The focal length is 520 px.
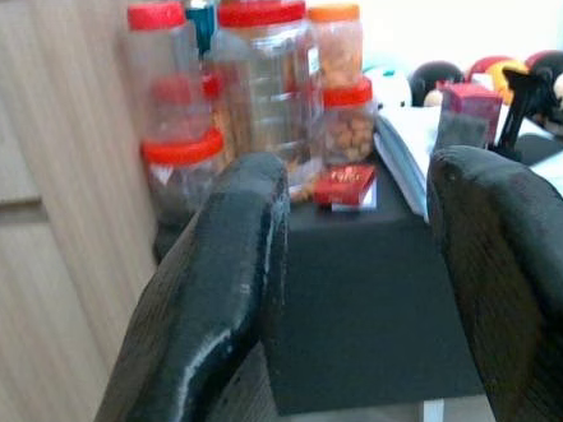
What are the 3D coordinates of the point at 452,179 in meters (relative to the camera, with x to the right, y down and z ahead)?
(0.028, -0.005, 0.083)

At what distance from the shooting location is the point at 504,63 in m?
0.871

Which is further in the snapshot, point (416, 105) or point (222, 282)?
point (416, 105)

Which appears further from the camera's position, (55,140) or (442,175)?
(55,140)

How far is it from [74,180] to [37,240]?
6.1cm

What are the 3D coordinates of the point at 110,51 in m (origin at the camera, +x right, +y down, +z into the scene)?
(-0.191, -0.179, 0.589)

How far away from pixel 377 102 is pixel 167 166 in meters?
0.380

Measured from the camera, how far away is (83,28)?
51.3cm

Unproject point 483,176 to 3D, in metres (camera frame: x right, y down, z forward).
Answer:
(0.029, -0.005, 0.073)

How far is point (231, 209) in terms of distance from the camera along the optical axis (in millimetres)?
69

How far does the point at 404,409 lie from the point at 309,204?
0.561 metres

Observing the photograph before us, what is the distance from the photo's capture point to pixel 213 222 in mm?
67

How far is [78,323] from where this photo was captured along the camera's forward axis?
0.511 metres

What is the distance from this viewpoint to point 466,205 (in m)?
0.077

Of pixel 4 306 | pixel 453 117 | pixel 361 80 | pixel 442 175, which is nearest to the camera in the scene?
pixel 442 175

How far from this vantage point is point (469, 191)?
7.5cm

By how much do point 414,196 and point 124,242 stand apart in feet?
1.159

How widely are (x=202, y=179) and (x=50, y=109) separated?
9.95 inches

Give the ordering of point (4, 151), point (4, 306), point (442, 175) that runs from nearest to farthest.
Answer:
point (442, 175), point (4, 151), point (4, 306)

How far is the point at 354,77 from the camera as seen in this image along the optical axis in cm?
77.6

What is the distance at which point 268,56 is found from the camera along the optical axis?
648 millimetres

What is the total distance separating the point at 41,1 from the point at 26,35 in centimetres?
4.6
